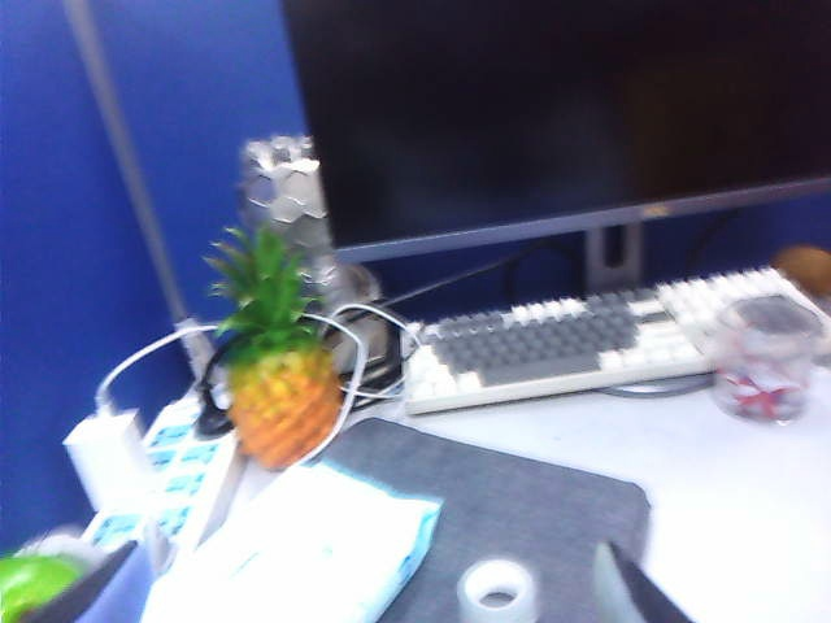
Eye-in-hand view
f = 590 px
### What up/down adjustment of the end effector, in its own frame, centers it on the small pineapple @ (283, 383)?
down 219 mm

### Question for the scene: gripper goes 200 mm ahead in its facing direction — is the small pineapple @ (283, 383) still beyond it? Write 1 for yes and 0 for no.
1

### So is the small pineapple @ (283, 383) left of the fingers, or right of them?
left

